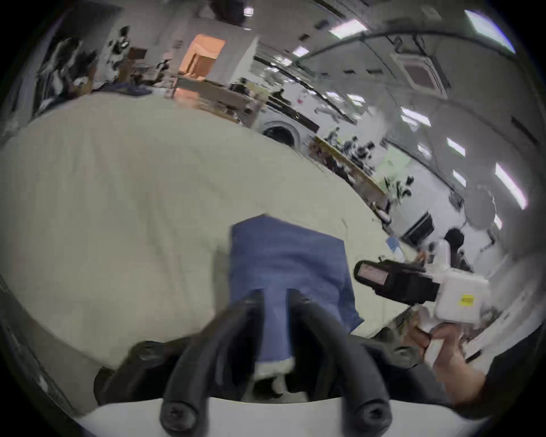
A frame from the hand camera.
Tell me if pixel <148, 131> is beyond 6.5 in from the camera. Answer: Yes
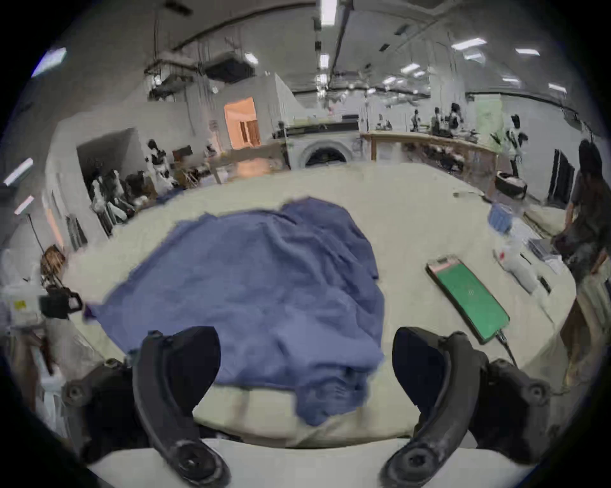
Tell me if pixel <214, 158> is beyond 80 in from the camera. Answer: No
